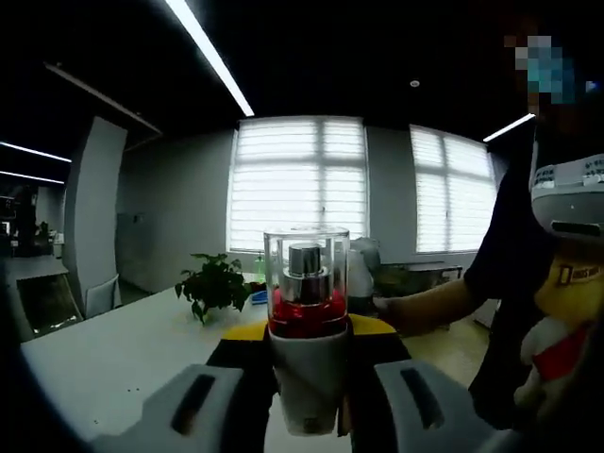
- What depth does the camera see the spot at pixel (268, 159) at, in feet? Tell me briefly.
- 8.1 ft, roughly.
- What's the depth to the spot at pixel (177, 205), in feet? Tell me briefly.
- 8.0 ft from the camera.
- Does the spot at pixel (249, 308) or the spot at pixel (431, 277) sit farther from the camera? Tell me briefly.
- The spot at pixel (431, 277), by depth.
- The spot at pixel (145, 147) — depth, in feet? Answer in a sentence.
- Its depth is about 8.3 ft.
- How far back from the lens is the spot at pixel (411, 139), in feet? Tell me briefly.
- About 7.7 ft from the camera.
